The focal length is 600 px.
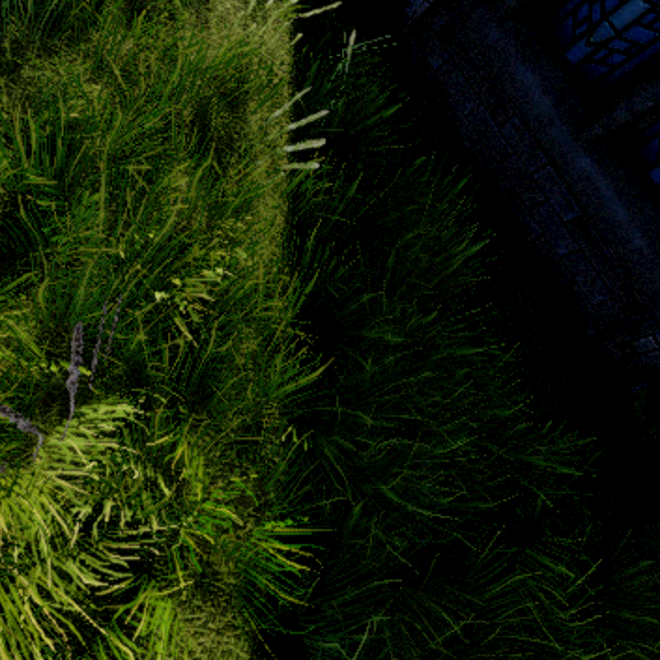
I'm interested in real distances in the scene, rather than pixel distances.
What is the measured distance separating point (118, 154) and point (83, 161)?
0.64 ft

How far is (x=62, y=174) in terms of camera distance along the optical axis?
3056 millimetres

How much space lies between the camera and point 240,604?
3139 millimetres

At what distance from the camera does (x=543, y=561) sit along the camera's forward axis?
3.80m

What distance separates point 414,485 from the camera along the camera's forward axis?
127 inches

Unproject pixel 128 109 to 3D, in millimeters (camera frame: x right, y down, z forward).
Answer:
(-1080, -1194, 3058)

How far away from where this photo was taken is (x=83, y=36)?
3.27 m

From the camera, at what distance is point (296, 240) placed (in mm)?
3642

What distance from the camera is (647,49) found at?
11.6ft

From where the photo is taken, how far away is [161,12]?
3.39 metres

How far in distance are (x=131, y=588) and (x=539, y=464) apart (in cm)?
242

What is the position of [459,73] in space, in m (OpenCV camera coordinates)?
(1.01, -2.01, 4.38)

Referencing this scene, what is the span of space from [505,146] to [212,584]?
349 centimetres

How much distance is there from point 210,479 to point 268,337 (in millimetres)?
720

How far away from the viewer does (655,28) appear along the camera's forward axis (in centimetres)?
344

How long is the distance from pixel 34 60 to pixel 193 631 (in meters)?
2.84

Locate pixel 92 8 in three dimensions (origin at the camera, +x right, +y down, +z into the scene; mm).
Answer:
(-1382, -1879, 3229)
